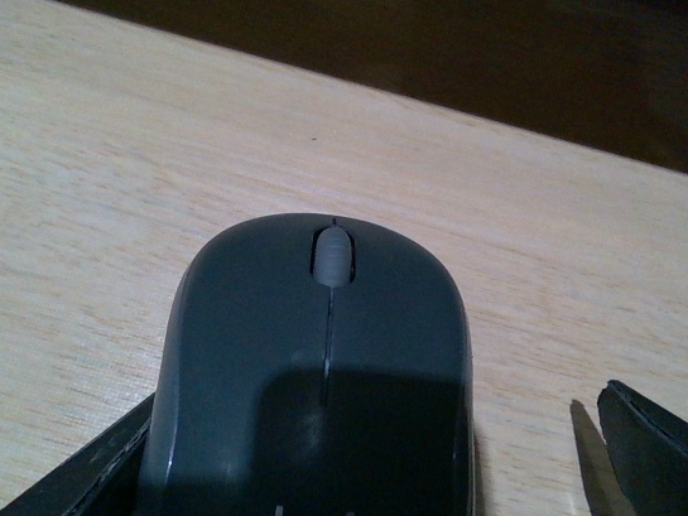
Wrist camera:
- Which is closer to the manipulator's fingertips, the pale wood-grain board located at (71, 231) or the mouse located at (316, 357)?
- the mouse
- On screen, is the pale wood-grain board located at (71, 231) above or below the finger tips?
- above
